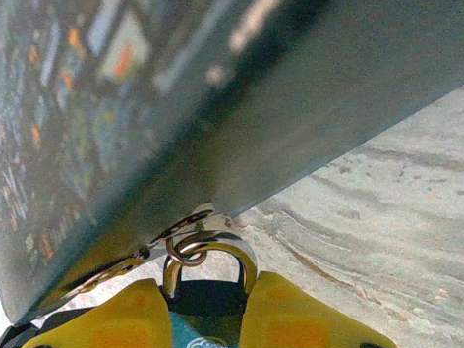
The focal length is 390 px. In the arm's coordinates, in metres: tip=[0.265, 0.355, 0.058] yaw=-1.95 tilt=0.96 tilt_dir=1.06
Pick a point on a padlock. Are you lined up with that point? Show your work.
Padlock: pixel (208, 345)
Spot straight below the gripper: (205, 301)
Offset right in the picture ~ 0.004 m
Offset up in the picture ~ -0.009 m
Picture right, in the arm's axes = (cos(yaw), sin(yaw)) = (cos(-1.95), sin(-1.95)) = (-0.370, -0.929)
Picture up, in the arm's axes = (-sin(yaw), cos(yaw)) = (0.929, -0.370)
Move = offset right * picture right + offset up * picture up = 0.004 * (-0.370, -0.929) + (-0.009) * (0.929, -0.370) = (-0.010, 0.000) m
Target = tip + move = (0.265, 0.355) + (-0.010, 0.000) = (0.255, 0.355) m
Distance to move = sqrt((-0.010)**2 + 0.000**2) = 0.010 m
Lined up (within 0.02 m)? 0.010 < 0.02, so yes
